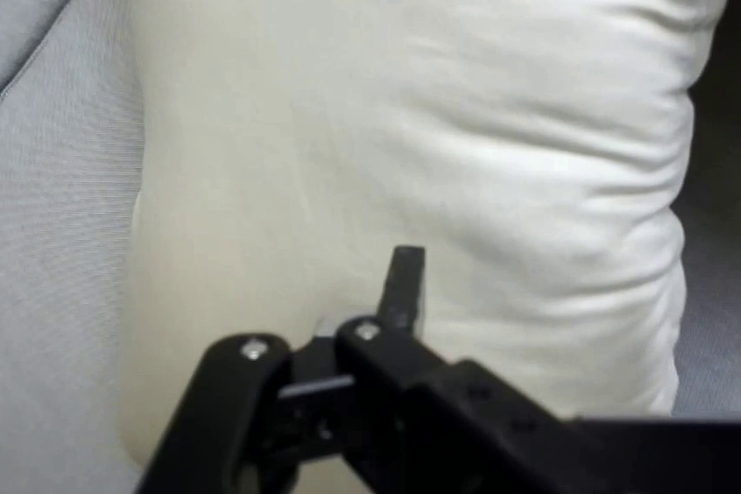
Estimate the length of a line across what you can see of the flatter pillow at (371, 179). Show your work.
Physical span ≈ 20.2 cm
Edge pixels: (143, 179), (681, 179)
Span in the image = 681 - 143 = 538 px
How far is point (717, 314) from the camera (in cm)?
34.6
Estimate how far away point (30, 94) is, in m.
0.42
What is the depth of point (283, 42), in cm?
20.9
